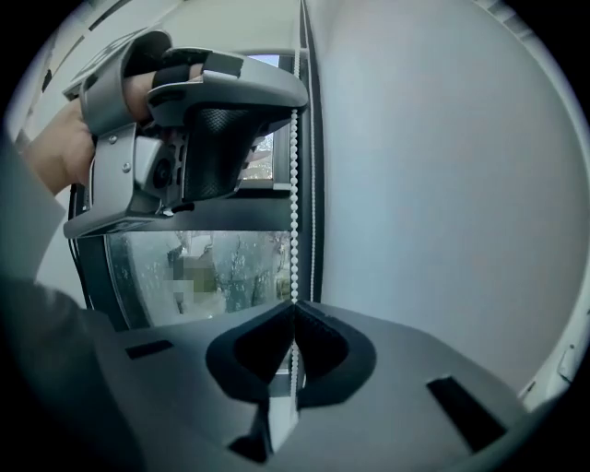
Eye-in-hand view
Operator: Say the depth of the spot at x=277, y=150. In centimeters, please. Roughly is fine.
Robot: Roughly 22 cm.
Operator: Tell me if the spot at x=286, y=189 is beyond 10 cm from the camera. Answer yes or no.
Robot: yes
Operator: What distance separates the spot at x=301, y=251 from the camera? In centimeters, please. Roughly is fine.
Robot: Around 21 cm.
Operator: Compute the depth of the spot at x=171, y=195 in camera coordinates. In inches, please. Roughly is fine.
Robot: Its depth is about 3 in.
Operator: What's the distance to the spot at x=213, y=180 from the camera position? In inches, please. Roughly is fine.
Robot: 4 in.
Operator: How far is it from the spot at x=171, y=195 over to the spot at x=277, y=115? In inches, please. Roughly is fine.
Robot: Straight line: 4 in.
